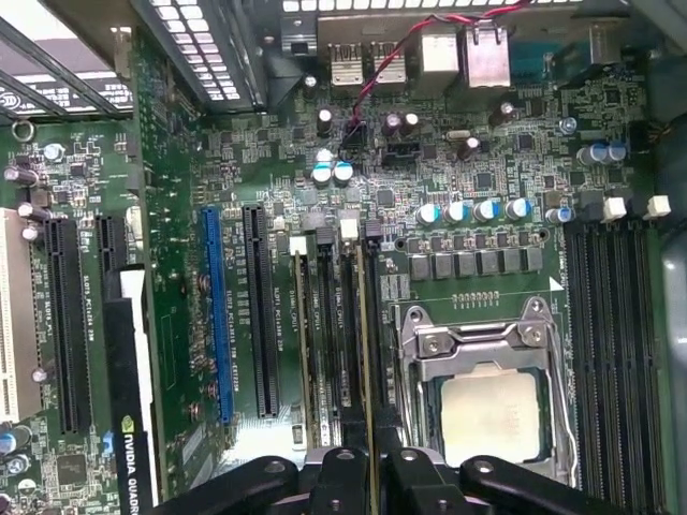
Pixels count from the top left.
point (x=511, y=296) distance to camera:
19 centimeters.
point (x=648, y=145) camera distance:
20 centimeters.
point (x=560, y=218) compared to point (x=62, y=16), nearer:
Point (x=62, y=16).
point (x=310, y=188) distance from viewpoint:
19 centimeters.
